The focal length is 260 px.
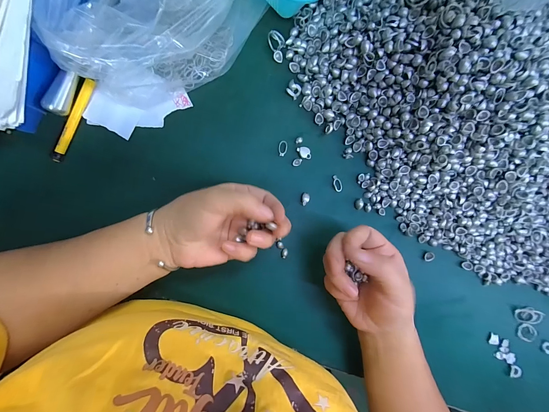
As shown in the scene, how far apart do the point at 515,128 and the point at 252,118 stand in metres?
0.274

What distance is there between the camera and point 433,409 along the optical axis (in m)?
0.253

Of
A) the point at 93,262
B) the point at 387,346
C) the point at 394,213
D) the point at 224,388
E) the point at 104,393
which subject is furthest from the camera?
the point at 394,213

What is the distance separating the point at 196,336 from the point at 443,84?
0.329 m

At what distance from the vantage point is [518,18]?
257mm

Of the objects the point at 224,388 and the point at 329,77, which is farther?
the point at 329,77

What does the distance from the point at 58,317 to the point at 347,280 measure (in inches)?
9.50

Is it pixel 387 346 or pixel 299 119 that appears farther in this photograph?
pixel 299 119

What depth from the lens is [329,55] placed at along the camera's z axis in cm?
29.5

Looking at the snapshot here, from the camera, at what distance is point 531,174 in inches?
11.36

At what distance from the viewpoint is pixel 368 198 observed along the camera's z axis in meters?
0.322

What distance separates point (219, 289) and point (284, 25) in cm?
31.3

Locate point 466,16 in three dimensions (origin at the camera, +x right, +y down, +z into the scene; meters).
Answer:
(0.185, -0.183, 0.254)

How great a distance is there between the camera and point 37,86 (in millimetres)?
247

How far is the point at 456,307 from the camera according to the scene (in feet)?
1.141

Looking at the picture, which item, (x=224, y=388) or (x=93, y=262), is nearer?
(x=224, y=388)

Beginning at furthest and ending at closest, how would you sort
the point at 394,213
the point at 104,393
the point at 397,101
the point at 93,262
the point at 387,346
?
the point at 394,213 → the point at 397,101 → the point at 387,346 → the point at 93,262 → the point at 104,393

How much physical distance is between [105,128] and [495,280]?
498 mm

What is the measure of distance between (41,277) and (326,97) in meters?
0.314

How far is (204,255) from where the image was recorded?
241 millimetres

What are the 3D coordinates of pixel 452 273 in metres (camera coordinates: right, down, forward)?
(0.230, 0.087, 0.340)

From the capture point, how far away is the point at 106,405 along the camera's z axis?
0.135 meters

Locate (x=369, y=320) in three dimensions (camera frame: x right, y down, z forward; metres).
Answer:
(0.092, 0.111, 0.256)
